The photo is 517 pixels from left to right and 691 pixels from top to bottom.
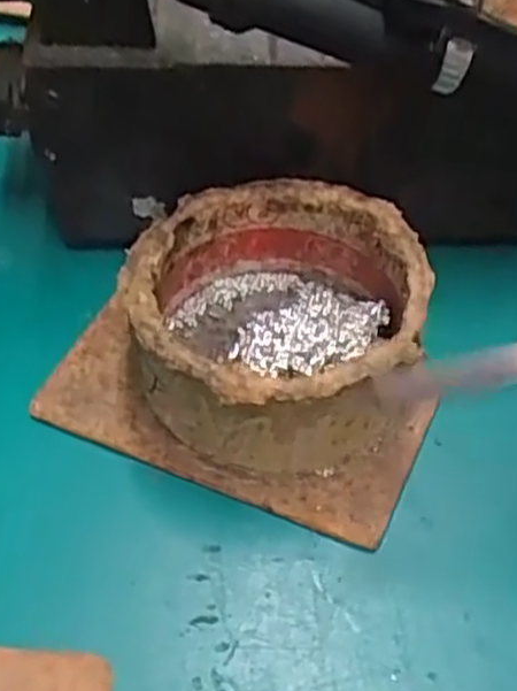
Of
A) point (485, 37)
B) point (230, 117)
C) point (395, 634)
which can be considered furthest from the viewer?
point (230, 117)

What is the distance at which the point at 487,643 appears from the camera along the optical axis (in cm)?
20.6

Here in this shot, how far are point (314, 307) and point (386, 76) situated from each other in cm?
7.3

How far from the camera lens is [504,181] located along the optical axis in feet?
0.901

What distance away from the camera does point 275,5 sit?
8.71 inches

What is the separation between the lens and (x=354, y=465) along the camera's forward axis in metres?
0.237

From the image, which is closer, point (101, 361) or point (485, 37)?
point (485, 37)

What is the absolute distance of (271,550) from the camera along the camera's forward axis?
0.224 meters

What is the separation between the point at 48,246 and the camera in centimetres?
29.9

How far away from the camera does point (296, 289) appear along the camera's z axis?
284mm

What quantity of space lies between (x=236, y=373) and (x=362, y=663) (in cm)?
8.1

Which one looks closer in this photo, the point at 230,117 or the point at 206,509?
the point at 206,509

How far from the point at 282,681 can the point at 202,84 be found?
0.546ft

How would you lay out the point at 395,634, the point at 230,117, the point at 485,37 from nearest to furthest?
the point at 395,634 < the point at 485,37 < the point at 230,117

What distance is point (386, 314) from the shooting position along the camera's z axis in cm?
26.3

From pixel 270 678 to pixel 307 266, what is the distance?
0.455 feet

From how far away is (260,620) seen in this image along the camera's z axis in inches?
8.31

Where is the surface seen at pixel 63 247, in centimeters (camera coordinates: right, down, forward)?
(-6.6, -3.2, 29.8)

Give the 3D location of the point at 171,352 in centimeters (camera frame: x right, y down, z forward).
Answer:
(-2.1, 0.3, 21.5)

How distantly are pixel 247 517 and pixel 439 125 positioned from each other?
129 millimetres

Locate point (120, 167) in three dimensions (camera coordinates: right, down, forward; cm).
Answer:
(-4.2, -5.3, 27.1)

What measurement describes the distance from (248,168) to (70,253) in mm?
70
